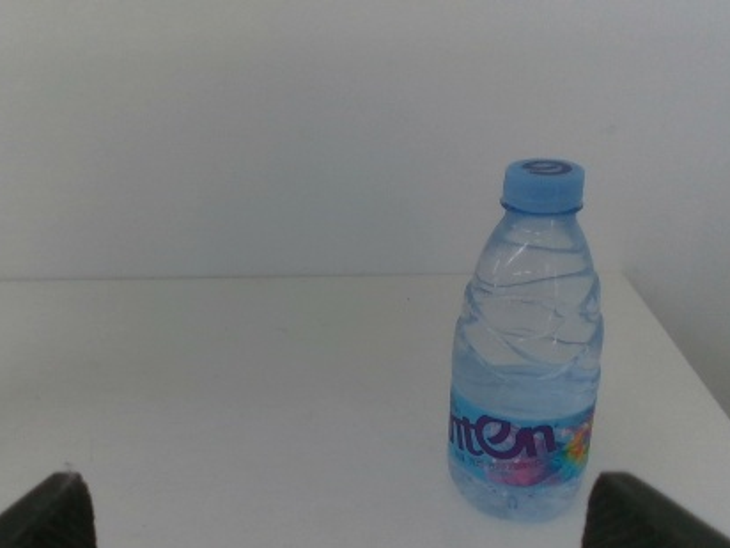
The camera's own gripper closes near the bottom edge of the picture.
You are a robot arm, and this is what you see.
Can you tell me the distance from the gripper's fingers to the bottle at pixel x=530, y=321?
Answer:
approx. 233 millimetres
